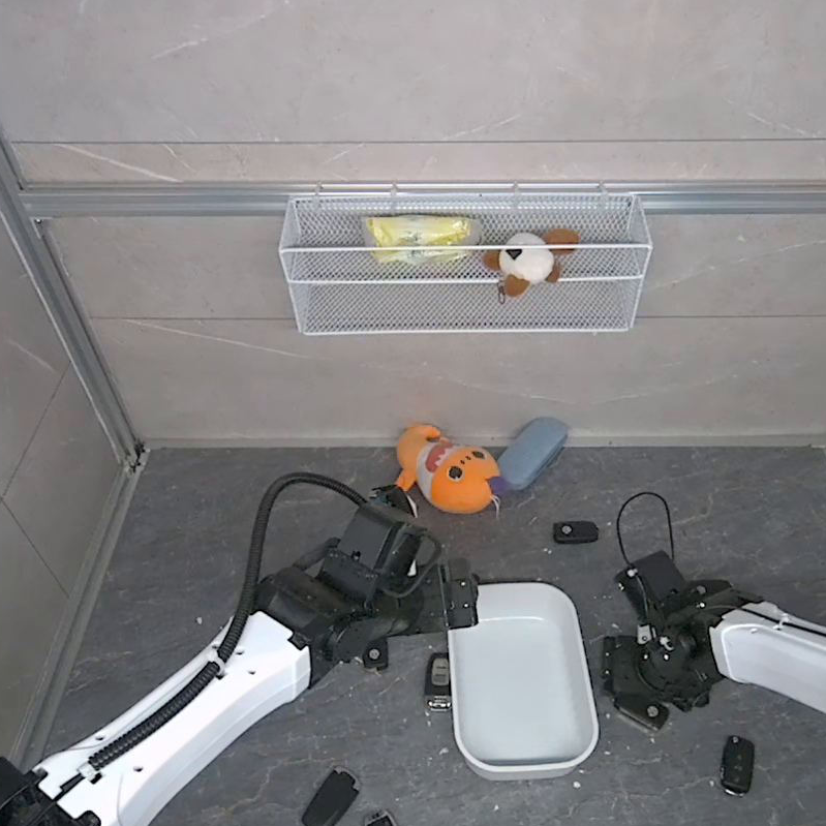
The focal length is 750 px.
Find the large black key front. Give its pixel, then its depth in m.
(333, 798), 0.866 m
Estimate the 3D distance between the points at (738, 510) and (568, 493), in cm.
26.1
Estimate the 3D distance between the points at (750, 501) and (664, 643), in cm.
53.6
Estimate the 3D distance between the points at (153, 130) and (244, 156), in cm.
10.6
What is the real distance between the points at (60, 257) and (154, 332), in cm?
15.3
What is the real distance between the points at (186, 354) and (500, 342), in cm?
47.1
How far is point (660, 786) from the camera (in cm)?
88.0
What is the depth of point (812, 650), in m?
0.579
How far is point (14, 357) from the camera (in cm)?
96.6
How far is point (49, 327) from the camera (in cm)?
105.3
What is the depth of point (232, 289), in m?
1.047
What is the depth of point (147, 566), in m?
1.089
